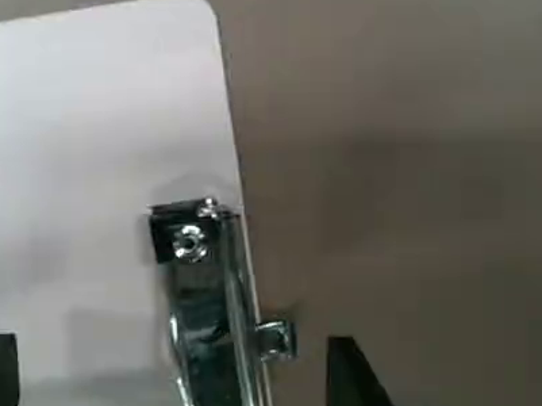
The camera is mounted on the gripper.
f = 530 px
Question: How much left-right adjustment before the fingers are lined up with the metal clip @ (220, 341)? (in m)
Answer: Right by 0.014 meters.

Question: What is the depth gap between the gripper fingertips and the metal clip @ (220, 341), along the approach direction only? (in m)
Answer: 0.009 meters.

